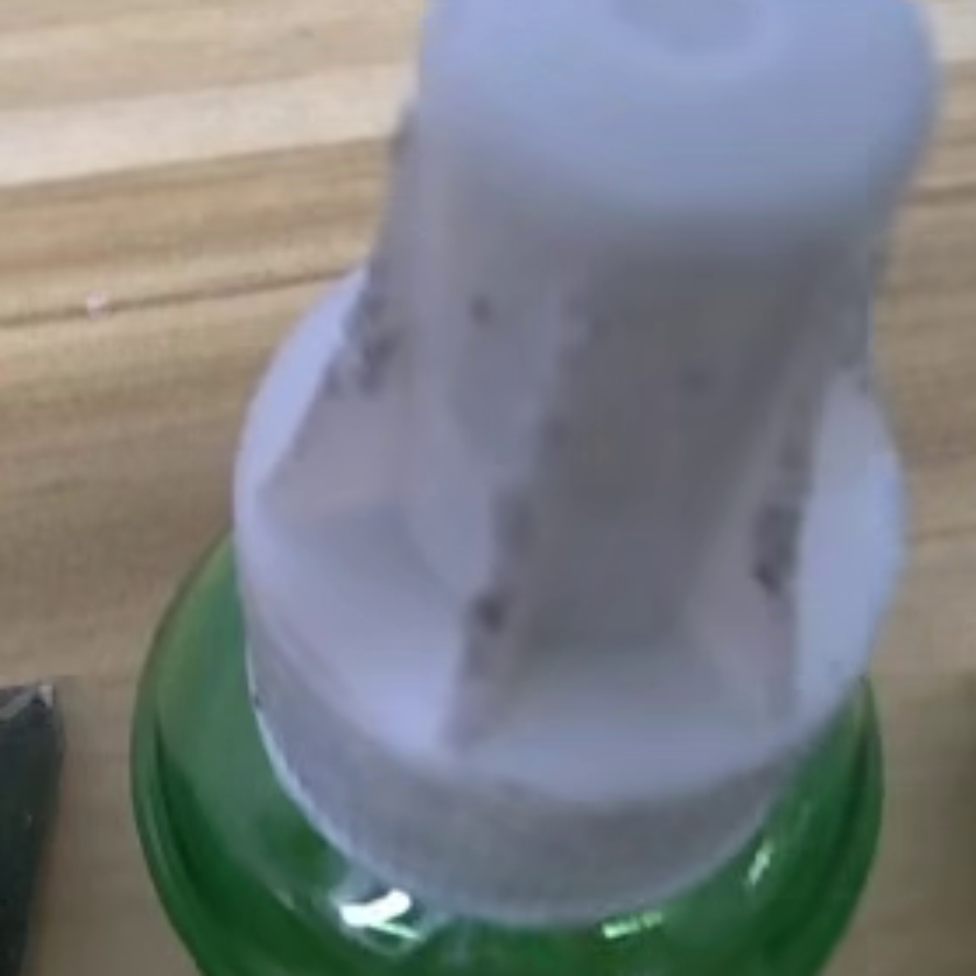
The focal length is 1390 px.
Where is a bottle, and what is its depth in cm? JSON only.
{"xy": [508, 725], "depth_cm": 5.9}
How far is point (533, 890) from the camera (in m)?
0.06
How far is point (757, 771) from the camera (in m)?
0.06
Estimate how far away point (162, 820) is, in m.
0.08
